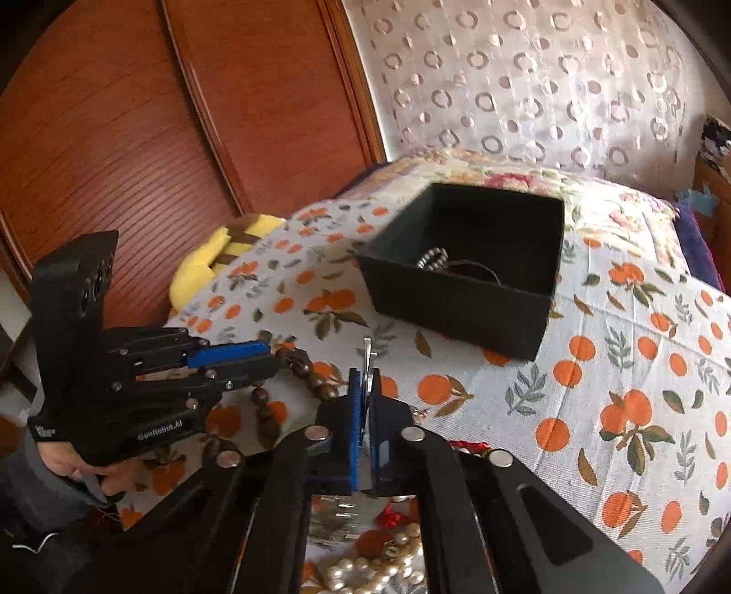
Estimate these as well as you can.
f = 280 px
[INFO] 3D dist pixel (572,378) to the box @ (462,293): 9.4 cm.
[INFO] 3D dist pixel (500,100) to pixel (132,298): 219.9 cm.
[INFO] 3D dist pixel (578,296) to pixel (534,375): 8.7 cm.
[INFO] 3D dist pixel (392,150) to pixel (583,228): 187.2 cm.
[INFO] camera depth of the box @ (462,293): 15.0 cm.
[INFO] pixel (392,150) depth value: 209.8 cm.
